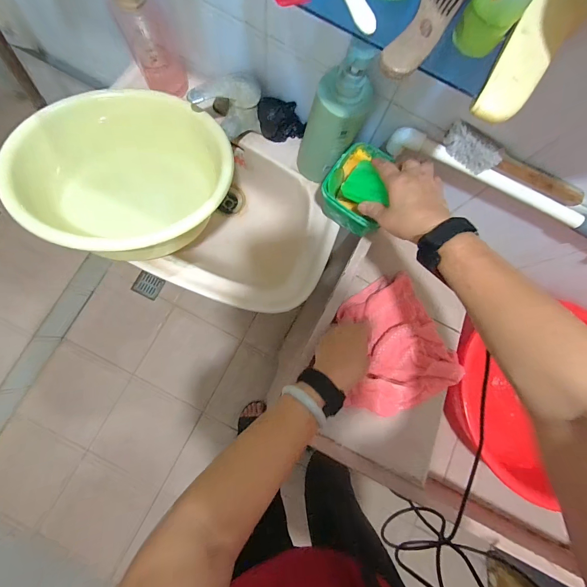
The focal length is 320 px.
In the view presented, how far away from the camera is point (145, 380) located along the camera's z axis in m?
1.263

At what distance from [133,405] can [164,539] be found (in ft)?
3.690

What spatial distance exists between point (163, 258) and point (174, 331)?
2.727ft

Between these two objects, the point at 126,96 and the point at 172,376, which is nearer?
the point at 126,96

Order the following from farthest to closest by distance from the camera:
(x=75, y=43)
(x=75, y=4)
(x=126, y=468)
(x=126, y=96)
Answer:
(x=126, y=468) > (x=75, y=43) > (x=75, y=4) > (x=126, y=96)

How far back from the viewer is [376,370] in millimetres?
563

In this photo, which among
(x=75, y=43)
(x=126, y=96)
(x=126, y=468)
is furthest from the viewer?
(x=126, y=468)

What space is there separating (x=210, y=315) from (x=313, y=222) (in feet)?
2.704

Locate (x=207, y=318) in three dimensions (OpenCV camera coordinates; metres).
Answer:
(-0.343, 0.101, 1.287)

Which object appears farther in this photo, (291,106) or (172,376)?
(172,376)

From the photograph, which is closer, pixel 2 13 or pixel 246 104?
pixel 246 104

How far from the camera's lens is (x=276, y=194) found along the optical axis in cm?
63.0

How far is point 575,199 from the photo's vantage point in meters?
0.450

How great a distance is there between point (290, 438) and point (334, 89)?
0.425 m

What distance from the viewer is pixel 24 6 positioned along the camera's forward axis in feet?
2.257

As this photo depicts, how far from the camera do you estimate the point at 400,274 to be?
0.678 metres

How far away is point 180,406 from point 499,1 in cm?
134.5

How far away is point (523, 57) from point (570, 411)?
0.284 meters

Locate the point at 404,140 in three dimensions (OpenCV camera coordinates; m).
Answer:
(0.162, -0.223, 0.470)

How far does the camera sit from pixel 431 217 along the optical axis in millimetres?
365

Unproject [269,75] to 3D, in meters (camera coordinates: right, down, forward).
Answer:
(-0.039, -0.355, 0.523)

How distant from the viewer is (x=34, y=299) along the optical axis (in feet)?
3.758

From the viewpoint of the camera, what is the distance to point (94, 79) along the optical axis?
81.4 centimetres
